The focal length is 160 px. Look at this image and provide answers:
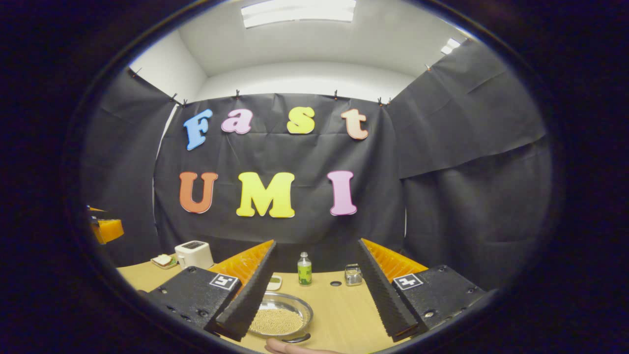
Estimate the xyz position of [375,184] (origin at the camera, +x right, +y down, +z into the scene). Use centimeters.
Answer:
(39.8, 2.9, 100.3)

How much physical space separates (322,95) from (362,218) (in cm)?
109.8

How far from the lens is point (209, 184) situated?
843mm

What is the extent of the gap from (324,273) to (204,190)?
0.91m

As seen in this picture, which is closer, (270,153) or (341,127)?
(270,153)

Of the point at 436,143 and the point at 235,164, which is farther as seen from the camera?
the point at 235,164

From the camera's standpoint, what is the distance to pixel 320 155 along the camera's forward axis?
100.2 centimetres

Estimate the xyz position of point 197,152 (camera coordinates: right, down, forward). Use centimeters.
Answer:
(-78.9, -21.7, 82.6)

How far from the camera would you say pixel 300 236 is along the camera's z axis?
0.89 meters

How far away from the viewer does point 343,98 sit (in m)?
1.15

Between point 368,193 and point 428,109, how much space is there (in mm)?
754

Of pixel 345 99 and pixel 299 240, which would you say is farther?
pixel 345 99

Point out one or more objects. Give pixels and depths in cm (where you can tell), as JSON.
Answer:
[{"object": "small glass holder", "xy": [352, 274]}, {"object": "green bottle", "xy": [305, 269], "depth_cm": 58.2}, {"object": "pot", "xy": [280, 317]}, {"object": "dark handle", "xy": [297, 339]}]

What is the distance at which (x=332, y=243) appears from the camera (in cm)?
90.2

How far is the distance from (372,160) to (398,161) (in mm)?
211

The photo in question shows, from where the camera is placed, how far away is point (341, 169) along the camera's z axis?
100.7cm

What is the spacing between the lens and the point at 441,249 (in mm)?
544

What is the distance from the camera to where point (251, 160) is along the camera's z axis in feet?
3.03
